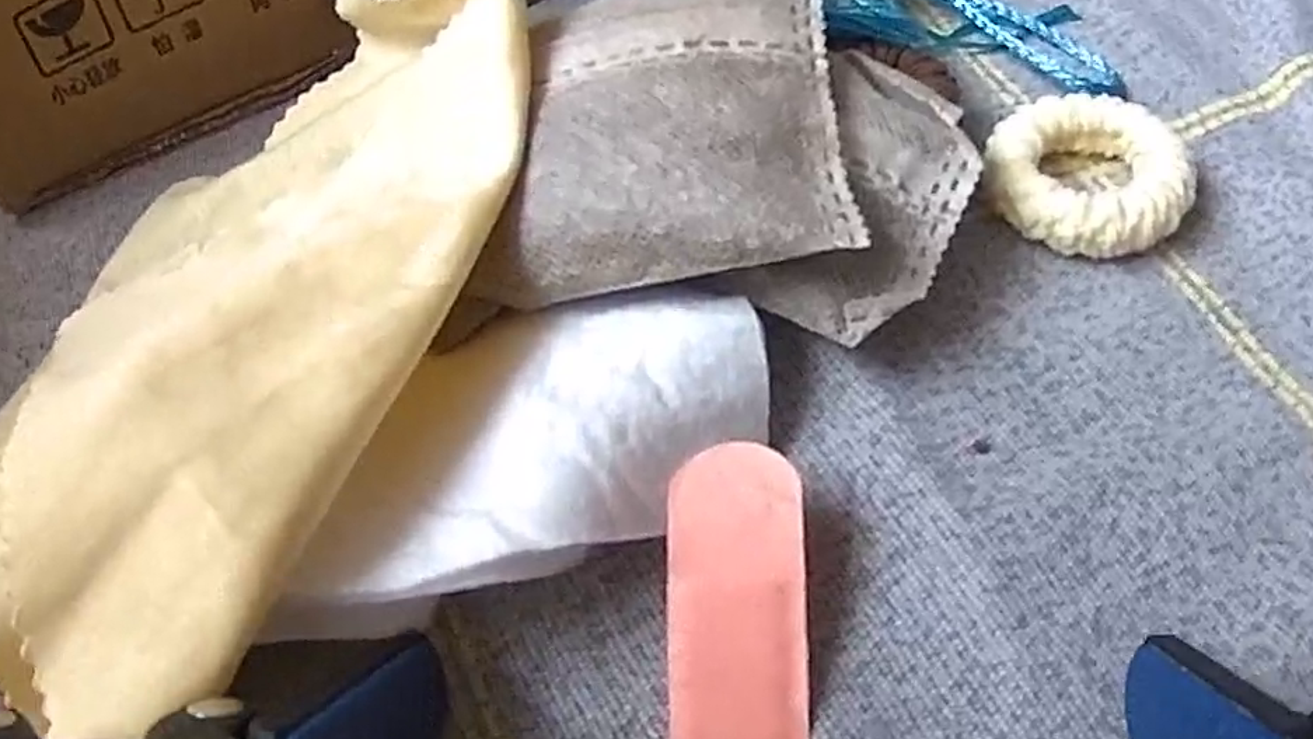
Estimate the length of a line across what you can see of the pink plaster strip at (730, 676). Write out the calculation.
Actual size ~ 2.0 cm
Endpoints: (667, 677), (809, 676)
Size in pixels = sqrt((809 - 667)**2 + (677 - 676)**2) = 142 px
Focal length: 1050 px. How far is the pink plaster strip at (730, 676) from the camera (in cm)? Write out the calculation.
Distance = focal length * actual size / size in pixels = 1050 * 2.0 / 142 = 14.8 cm
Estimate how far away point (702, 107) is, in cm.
16.6
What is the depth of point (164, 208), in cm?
18.1
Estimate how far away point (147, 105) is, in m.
0.208
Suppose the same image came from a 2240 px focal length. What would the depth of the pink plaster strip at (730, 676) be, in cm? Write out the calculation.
Distance = focal length * actual size / size in pixels = 2240 * 2.0 / 142 = 31.5 cm
